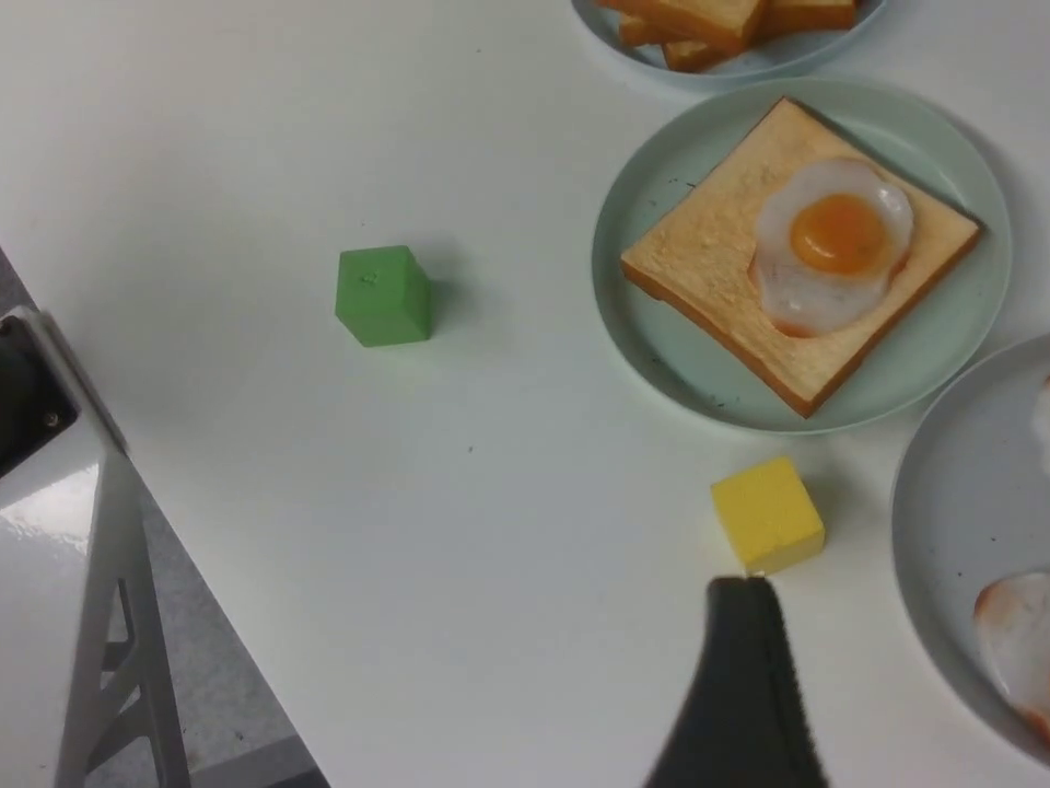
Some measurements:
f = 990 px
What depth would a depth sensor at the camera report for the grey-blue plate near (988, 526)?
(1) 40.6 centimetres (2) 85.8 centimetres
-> 1
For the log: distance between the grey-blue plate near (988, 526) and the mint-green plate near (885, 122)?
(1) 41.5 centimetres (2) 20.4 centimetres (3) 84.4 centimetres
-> 2
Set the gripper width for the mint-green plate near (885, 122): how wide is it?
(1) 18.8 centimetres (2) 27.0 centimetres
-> 1
